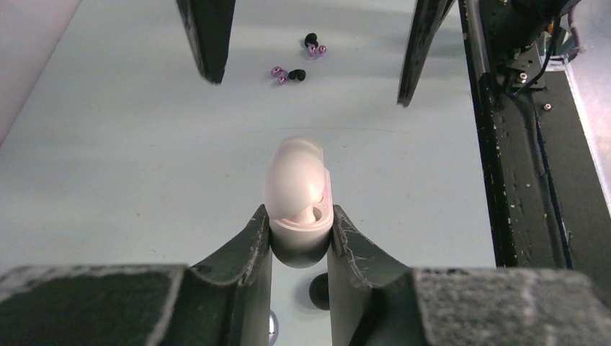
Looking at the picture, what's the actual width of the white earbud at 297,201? Roughly 2.5 centimeters.
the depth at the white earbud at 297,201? It's about 10.8 centimeters away.
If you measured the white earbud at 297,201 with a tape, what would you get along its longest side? Roughly 5.5 centimeters.
